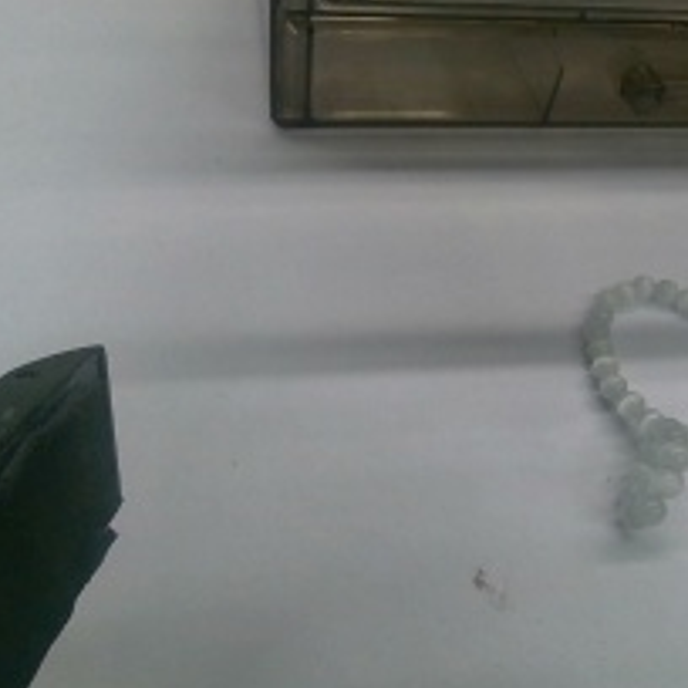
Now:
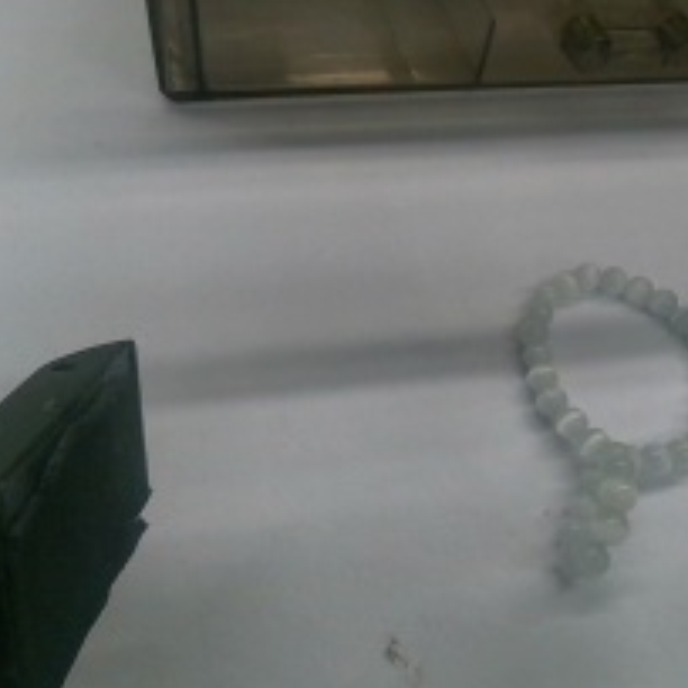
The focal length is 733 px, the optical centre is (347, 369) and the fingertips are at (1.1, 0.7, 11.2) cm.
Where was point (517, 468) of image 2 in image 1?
[582, 441]
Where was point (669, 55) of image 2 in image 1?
out of view
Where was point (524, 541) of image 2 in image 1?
[589, 500]
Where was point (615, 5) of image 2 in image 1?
[667, 57]
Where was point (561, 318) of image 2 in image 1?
[620, 321]
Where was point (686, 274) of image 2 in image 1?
out of view
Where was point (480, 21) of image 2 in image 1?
[550, 69]
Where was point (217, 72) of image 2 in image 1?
[322, 104]
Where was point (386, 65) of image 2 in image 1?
[464, 104]
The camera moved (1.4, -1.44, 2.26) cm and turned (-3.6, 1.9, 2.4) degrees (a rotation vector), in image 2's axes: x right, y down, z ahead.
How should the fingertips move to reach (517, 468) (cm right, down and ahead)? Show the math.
Same point in image 1: (582, 441)
Lens distortion: small
Corrected for the turn = (582, 441) rotated by (3.6, -1.9, -2.4) degrees = (556, 385)
Parallax in y = 385 - 468 = -83 px
Pixels from centre = 385 - 369 = 16 px
Depth = (focal length · move down - pixels from centre · move ahead) / parallax = (733 · (-1.44) - 16 · 2.26) / (-83) = (-1055.52 - 36.16) / (-83) = -1091.68 / (-83) = 13.2 cm
Right of the camera = (x - centre x) · depth / focal length = (517 - 347) · 13.2 / 733 = 3.1 cm
Down from the camera = (y - centre y) · depth / focal length = (468 - 369) · 13.2 / 733 = 1.8 cm
From the fingertips = (right, down, depth) - fingertips = (3.1, 1.8, 13.2) - (1.1, 0.7, 11.2) = (2.0, 1.1, 2.0) cm
If I closed now, would that point be between the fingertips? no
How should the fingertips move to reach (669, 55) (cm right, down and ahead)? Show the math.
Same point in image 1: out of view, so can't triangulate
Depth ≈ 19.9 cm
Right of the camera = (x - centre x) · depth / focal length = (669 - 347) · 19.9 / 733 = 8.7 cm
Down from the camera = (y - centre y) · depth / focal length = (55 - 369) · 19.9 / 733 = -8.5 cm
From the fingertips = (right, down, depth) - fingertips = (8.7, -8.5, 19.9) - (1.1, 0.7, 11.2) = (7.6, -9.2, 8.7) cm
If I closed now, would that point be between the fingertips? no
